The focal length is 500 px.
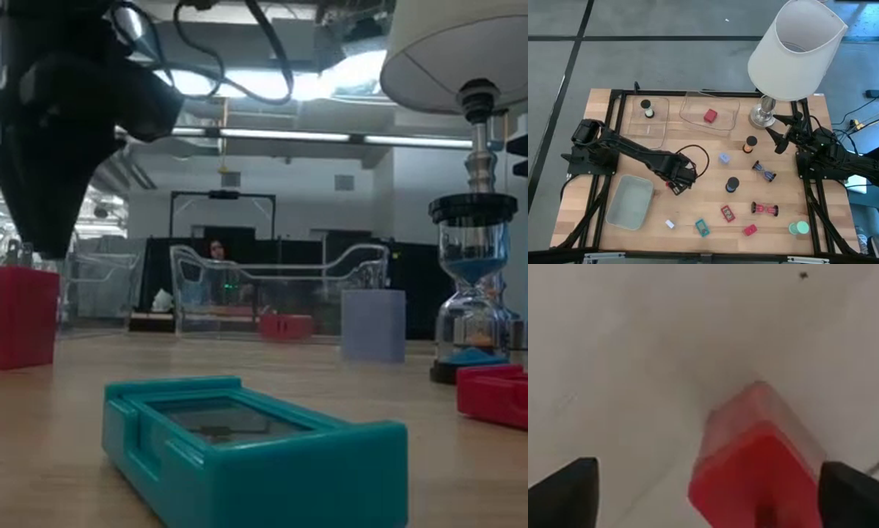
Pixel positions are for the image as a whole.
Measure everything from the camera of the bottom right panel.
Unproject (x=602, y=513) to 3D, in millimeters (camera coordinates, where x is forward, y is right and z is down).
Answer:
(186, -39, 44)

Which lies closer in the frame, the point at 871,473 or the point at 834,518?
the point at 834,518

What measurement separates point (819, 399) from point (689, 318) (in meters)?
0.051

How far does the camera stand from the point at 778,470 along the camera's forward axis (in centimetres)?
12.8

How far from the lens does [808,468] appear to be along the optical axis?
0.427ft

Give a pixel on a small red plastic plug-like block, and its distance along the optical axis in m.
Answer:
[761, 496], 0.130 m

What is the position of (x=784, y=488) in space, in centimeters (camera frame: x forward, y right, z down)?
(13.0, 2.0, 2.4)

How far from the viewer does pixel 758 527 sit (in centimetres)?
13.2

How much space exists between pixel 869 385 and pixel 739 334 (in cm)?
4.5

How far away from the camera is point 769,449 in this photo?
0.127 meters

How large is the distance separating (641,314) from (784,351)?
0.049 metres

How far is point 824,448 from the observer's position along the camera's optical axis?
6.86 inches

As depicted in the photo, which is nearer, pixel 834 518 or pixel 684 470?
pixel 834 518

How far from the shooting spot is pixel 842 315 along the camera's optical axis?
16.3 cm

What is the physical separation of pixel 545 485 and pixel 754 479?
0.193ft

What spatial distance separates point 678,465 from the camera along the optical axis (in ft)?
0.590

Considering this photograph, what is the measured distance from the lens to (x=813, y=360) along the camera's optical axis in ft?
0.548
